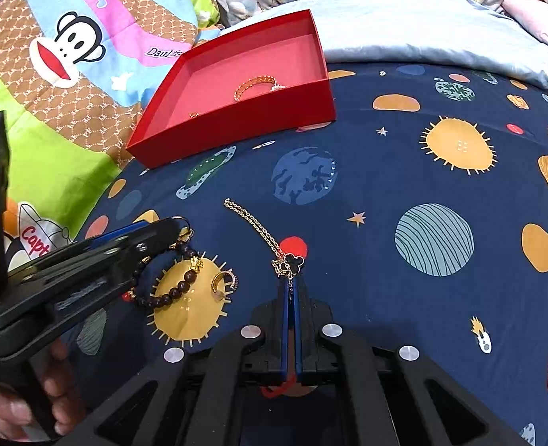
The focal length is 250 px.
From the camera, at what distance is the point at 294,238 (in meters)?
0.155

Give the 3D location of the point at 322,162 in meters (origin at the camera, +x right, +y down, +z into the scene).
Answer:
(0.037, -0.046, 0.181)

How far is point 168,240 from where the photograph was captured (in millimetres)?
156

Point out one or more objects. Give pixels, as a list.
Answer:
- gold chain (259, 228)
- gold hoop earring (221, 282)

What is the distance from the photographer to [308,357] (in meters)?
0.069

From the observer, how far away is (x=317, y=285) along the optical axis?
0.131 meters

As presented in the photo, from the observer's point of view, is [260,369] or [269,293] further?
[269,293]

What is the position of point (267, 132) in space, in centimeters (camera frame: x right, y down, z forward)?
(-0.7, -8.9, 23.2)

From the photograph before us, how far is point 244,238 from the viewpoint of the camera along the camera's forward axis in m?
0.168

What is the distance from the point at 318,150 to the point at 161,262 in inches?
6.10

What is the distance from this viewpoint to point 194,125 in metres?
0.222

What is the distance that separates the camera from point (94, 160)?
299mm

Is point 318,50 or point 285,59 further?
point 285,59

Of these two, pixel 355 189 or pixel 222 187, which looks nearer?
pixel 355 189

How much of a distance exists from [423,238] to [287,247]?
0.084 m

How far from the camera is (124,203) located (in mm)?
257

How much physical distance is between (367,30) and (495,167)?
0.341 metres

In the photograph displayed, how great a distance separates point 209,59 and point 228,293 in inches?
16.28
